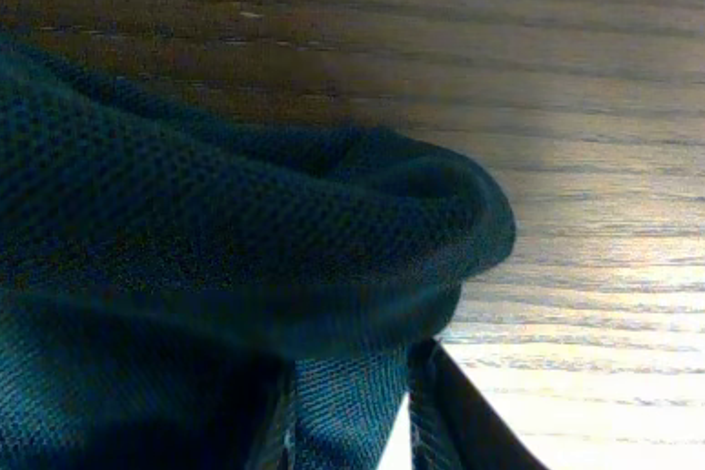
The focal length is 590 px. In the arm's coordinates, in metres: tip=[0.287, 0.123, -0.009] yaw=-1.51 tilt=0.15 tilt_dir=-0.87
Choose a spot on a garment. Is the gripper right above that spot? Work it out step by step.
Garment: at (113, 290)
Where the gripper would land: (343, 389)
Offset right in the image ≈ -0.029 m
Offset up in the image ≈ 0.026 m
Image right, in the arm's axes = (cos(yaw), sin(yaw)) = (cos(-1.51), sin(-1.51)) = (0.061, -0.998)
Image up, in the arm's axes = (-sin(yaw), cos(yaw)) = (0.998, 0.061)
Move = offset right × image right + offset up × image up = -0.029 × (0.061, -0.998) + 0.026 × (0.998, 0.061) = (0.024, 0.031) m
Goal = tip + move = (0.287, 0.123) + (0.024, 0.031) = (0.311, 0.154) m
Distance to move = √(0.024² + 0.031²) = 0.039 m
Lined up (within 0.02 m)? 0.039 ≥ 0.02, so no
